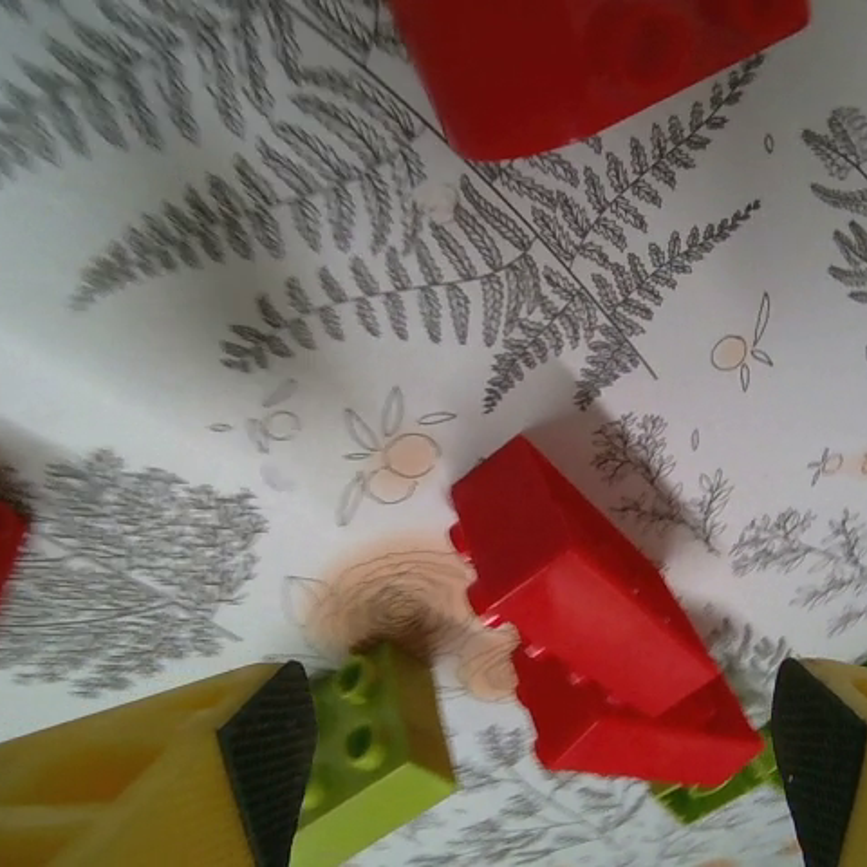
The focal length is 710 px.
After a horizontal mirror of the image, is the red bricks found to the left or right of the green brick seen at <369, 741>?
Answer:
left
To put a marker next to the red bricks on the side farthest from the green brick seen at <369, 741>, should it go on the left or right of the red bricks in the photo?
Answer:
right
